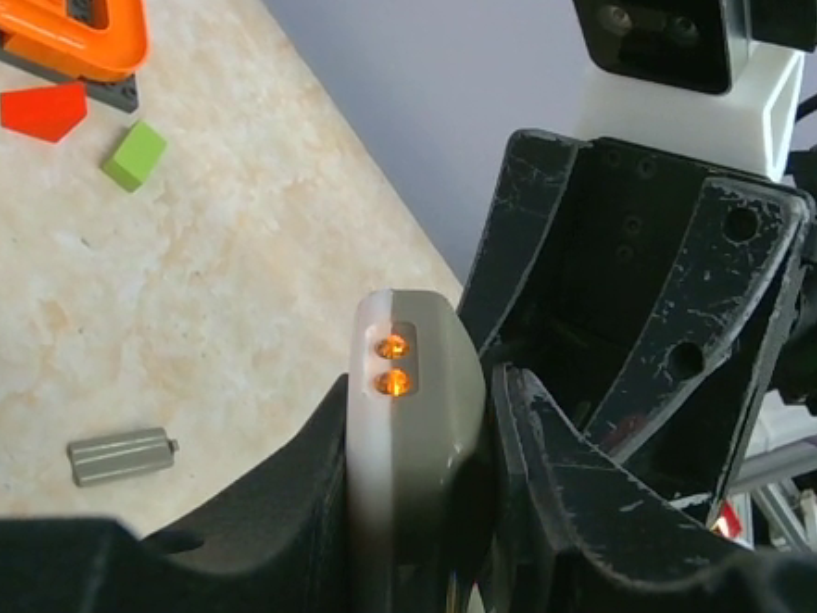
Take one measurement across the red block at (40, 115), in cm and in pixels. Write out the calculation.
Actual span ≈ 4.8 cm
Edge pixels: (0, 121), (85, 109)
Apparent span = √((85 − 0)² + (121 − 109)²) = 86 px
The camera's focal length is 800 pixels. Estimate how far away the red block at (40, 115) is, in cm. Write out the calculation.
Depth = focal length × actual span / apparent span = 800 × 4.8 / 86 = 44.7 cm
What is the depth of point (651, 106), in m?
0.22
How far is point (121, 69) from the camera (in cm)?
53.0
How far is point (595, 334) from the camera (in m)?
0.22
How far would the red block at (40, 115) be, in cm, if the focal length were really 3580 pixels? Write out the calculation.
Depth = focal length × actual span / apparent span = 3580 × 4.8 / 86 = 199.8 cm
